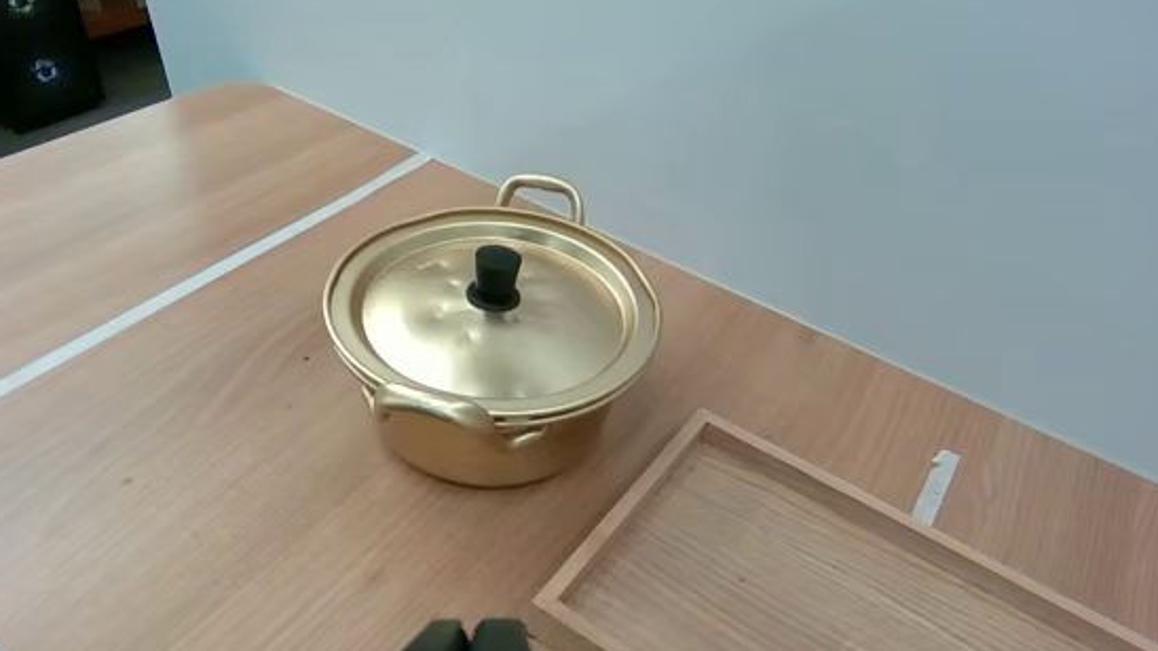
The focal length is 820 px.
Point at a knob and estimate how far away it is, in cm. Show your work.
Pixel: (497, 271)
Opposite edges: (494, 244), (494, 311)
Apparent size = 311 - 244 = 67 px
Physical size ≈ 3.3 cm
Distance from the camera = focal length * physical size / apparent size = 820 * 3.3 / 67 = 40.4 cm
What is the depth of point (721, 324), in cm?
54.6
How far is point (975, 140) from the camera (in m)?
0.433
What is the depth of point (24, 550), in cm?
36.8
